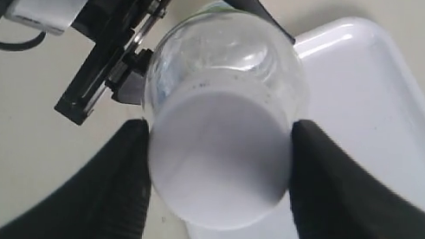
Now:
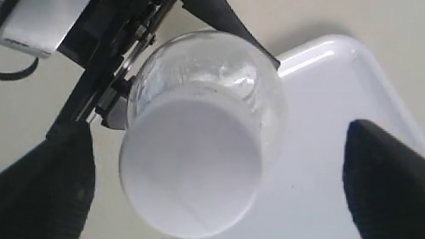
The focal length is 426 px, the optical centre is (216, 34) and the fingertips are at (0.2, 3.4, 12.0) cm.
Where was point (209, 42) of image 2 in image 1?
[228, 24]
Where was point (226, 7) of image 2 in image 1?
out of view
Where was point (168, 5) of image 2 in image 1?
out of view
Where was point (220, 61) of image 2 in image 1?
[239, 43]
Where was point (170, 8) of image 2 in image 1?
out of view
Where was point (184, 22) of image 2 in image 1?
out of view
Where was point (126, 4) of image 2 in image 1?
out of view
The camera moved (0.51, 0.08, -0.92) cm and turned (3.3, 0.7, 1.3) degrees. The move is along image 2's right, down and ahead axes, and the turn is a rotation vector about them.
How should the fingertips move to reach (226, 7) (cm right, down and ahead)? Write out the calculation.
Same point in image 1: out of view, so can't triangulate
Estimated depth ≈ 24.4 cm
Right of the camera = (x - centre x) · depth / focal length = (226 - 216) · 24.4 / 426 = 0.6 cm
Down from the camera = (y - centre y) · depth / focal length = (7 - 34) · 24.4 / 426 = -1.5 cm
Offset = (right, down, depth) - fingertips = (0.6, -1.5, 24.4) - (0.2, 3.4, 12.0) = (0.4, -4.9, 12.4) cm
Between the fingers? no
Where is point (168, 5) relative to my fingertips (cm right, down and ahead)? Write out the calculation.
Same point in image 1: out of view, so can't triangulate
Estimated depth ≈ 24.8 cm
Right of the camera = (x - centre x) · depth / focal length = (168 - 216) · 24.8 / 426 = -2.8 cm
Down from the camera = (y - centre y) · depth / focal length = (5 - 34) · 24.8 / 426 = -1.7 cm
Offset = (right, down, depth) - fingertips = (-2.8, -1.7, 24.8) - (0.2, 3.4, 12.0) = (-3.0, -5.1, 12.8) cm
Between the fingers? no
